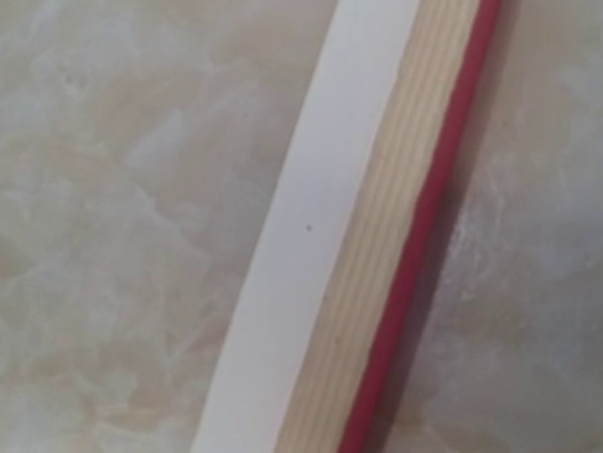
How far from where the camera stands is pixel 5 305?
7.89 inches

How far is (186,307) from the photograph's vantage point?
0.17 meters

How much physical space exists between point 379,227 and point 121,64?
0.11 m

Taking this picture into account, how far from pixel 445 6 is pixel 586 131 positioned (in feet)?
0.15

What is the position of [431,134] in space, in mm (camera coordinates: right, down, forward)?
(29, -20, 137)

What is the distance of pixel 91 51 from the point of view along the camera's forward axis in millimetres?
207

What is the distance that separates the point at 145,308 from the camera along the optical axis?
7.02 inches

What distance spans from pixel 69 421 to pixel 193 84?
0.356ft

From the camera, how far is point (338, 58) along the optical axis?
168 mm

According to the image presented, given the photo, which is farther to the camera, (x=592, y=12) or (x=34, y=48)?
(x=34, y=48)

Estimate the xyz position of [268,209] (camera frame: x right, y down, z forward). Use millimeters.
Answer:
(-9, -4, 169)

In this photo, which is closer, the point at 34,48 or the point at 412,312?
the point at 412,312

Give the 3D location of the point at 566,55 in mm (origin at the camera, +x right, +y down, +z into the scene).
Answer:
(65, -42, 145)

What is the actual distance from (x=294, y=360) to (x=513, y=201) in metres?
0.07

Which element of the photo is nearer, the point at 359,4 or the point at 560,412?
the point at 560,412

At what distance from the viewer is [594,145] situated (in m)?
0.14

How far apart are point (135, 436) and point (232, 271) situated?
5.5cm

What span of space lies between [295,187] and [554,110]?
0.225ft

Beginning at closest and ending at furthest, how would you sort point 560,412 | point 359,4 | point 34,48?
point 560,412 < point 359,4 < point 34,48

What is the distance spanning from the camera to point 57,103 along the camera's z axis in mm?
208

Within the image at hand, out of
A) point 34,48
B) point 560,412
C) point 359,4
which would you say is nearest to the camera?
point 560,412

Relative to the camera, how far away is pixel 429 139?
5.39 inches

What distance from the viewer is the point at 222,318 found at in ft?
0.55
